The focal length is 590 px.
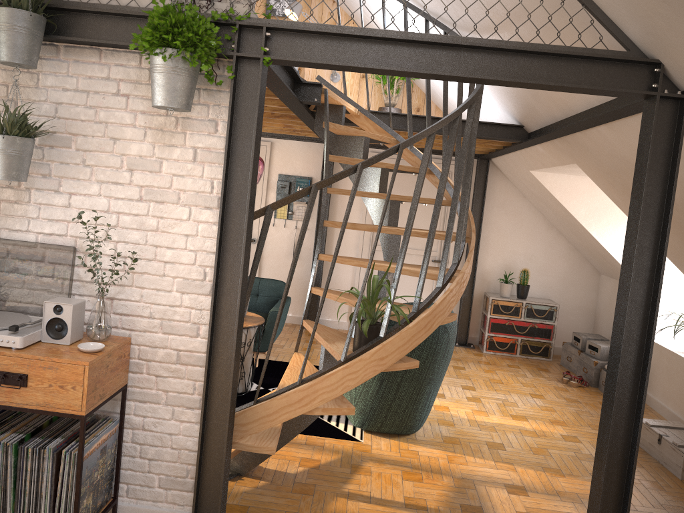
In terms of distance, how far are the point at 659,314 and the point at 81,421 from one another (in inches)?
227

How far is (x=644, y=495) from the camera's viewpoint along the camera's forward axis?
12.8 feet

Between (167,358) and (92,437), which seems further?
(167,358)

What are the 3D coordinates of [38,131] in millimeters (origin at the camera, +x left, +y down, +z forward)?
(1484, -489, 2892)

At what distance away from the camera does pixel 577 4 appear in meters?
2.79

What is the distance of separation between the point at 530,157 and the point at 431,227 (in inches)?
109

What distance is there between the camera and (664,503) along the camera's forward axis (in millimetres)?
3809

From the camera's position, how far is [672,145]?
268cm

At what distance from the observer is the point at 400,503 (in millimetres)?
3463

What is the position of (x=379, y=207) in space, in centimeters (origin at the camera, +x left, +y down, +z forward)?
(-27, -18, 435)

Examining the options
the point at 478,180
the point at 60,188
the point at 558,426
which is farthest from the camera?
the point at 478,180

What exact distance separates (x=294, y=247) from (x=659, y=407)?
14.4 feet

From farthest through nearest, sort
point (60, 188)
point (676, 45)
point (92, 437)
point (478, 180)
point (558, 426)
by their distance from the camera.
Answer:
point (478, 180), point (558, 426), point (60, 188), point (92, 437), point (676, 45)

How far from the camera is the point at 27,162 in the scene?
8.93 feet

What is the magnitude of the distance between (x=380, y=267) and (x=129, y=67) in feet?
6.22

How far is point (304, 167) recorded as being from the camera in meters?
7.57

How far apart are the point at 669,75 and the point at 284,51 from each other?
1.74 m

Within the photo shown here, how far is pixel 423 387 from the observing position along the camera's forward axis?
4.32 metres

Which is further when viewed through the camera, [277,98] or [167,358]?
[277,98]

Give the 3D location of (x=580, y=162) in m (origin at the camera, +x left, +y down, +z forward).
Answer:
(-1.86, -0.54, 4.61)

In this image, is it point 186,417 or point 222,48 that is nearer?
point 222,48

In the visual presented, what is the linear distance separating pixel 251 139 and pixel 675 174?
193cm

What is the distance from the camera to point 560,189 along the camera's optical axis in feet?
20.2
